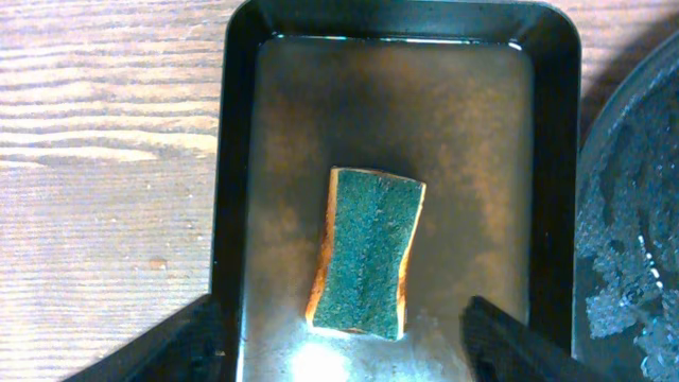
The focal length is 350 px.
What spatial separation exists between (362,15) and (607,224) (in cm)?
19.4

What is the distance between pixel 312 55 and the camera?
218mm

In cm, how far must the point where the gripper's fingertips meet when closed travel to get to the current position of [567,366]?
5.4

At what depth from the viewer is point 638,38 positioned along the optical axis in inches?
8.59

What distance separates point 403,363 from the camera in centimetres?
20.9

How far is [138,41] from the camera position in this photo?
0.740ft

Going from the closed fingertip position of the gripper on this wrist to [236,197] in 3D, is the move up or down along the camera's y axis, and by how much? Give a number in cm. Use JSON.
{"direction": "up", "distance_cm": 3.0}

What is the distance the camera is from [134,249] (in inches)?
8.65

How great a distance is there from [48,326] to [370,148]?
0.773 feet

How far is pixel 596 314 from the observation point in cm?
20.7

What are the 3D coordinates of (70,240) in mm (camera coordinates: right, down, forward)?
(-177, 31, 221)

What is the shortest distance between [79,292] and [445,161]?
0.812ft

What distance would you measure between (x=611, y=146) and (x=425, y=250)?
0.431ft

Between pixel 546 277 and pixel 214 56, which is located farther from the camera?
pixel 214 56

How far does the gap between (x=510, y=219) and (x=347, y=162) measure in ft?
0.349

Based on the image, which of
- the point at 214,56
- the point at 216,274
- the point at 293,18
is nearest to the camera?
the point at 216,274

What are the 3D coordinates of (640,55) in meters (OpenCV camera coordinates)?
(0.190, -0.087, 0.218)

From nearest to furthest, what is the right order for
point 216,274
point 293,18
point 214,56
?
point 216,274 < point 293,18 < point 214,56

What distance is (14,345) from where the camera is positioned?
219 millimetres

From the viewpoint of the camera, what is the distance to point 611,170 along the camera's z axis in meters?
0.210

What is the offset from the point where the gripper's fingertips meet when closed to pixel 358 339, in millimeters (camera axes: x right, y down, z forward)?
(10, 56, 115)

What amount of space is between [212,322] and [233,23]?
0.504ft

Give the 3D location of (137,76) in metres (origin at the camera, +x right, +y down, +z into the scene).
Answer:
(-0.135, -0.076, 0.225)

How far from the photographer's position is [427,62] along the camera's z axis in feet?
0.710

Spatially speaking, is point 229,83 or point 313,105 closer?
point 229,83

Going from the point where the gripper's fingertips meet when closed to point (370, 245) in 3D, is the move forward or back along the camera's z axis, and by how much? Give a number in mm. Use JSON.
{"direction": "forward", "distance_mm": 90}
